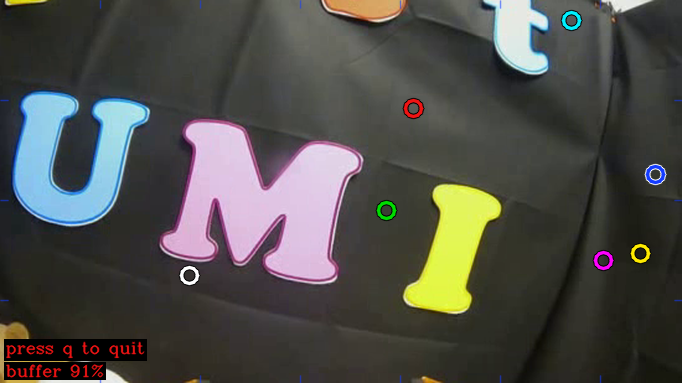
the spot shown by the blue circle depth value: 756 millimeters
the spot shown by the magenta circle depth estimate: 837 millimeters
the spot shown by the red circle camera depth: 836 millimeters
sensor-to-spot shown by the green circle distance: 822 millimeters
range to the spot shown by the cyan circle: 906 millimeters
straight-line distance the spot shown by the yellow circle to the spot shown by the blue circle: 217 millimeters
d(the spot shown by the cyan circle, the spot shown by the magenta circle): 738 millimeters
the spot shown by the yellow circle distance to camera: 748 millimeters
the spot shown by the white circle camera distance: 764 millimeters
